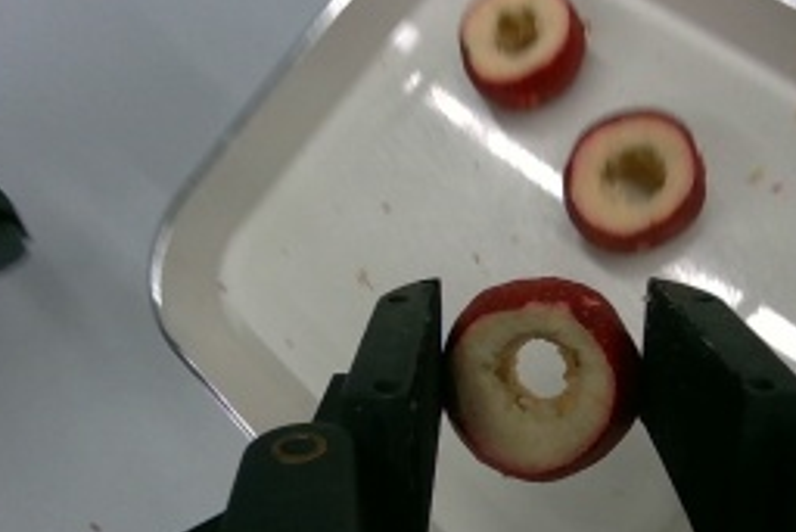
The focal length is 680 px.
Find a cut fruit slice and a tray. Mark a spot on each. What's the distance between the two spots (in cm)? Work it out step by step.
Cut fruit slice: pixel (539, 434), depth ≈ 8.2 cm
Tray: pixel (374, 185), depth ≈ 17.9 cm
Difference in the image plane ≈ 5.8 cm
Depth difference = 17.9 - 8.2 = 9.7 cm
Distance = √(difference in the image plane² + depth difference²) = √(5.8² + 9.7²) = 11.3 cm
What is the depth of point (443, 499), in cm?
15.7
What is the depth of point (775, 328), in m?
0.143
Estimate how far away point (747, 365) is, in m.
0.069
